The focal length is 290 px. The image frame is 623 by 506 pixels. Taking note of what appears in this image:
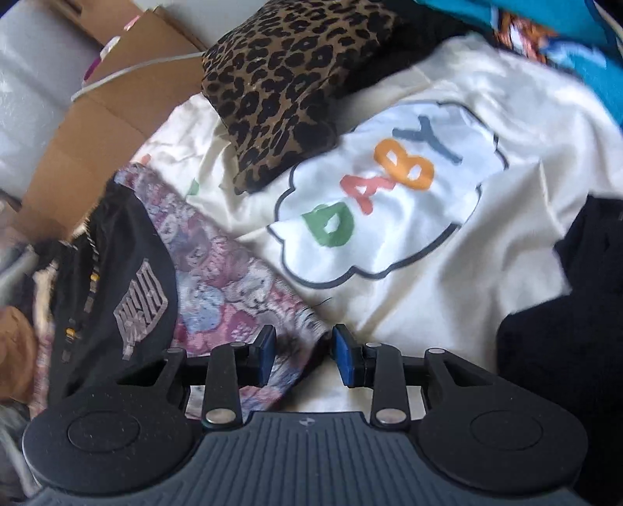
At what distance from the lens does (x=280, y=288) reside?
17.8 cm

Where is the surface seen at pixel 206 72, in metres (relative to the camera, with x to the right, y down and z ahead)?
(-0.112, -0.214, 0.256)

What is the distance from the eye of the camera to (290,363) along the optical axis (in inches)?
6.16

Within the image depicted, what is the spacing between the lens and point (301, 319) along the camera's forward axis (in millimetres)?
164

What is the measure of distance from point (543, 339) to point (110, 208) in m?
0.512

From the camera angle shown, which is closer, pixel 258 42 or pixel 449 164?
pixel 449 164

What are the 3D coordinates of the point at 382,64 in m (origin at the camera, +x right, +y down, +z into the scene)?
(0.064, -0.170, 0.198)

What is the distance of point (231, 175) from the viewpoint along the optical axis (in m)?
0.259

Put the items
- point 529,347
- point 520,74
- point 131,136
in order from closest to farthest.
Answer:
point 529,347 → point 520,74 → point 131,136

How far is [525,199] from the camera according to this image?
0.393ft

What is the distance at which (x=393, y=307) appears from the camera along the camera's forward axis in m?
0.142

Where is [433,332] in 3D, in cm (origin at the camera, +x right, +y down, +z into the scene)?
(5.8, 3.1, 12.2)

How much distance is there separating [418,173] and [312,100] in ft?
0.317

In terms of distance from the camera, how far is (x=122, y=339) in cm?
24.8

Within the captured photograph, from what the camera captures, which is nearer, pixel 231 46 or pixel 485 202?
pixel 485 202

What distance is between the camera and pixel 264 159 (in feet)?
0.684

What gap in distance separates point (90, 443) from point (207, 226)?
20.6cm

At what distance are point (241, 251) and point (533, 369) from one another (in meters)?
0.189

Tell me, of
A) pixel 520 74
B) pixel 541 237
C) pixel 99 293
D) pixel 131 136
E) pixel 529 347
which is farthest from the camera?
pixel 131 136

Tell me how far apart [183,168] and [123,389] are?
1.062ft

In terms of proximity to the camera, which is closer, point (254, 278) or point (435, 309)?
point (435, 309)

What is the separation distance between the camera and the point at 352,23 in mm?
186

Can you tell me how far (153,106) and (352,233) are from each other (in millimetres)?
525
